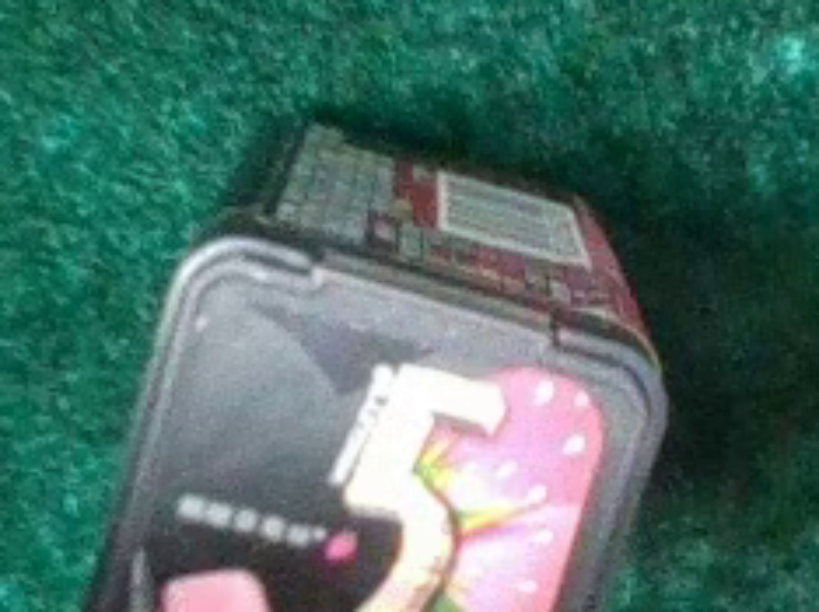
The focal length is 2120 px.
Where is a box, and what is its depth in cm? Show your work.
Location: (404, 396)
Endpoints: (141, 412), (621, 540)
Size in pixels = sqrt((621 - 141)**2 + (540 - 412)**2) = 497 px
Actual size ~ 4.1 cm
Distance from the camera = focal length * actual size / size in pixels = 2120 * 4.1 / 497 = 17.5 cm
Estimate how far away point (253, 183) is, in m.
0.201
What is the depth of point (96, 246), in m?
0.254
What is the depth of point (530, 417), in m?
0.175
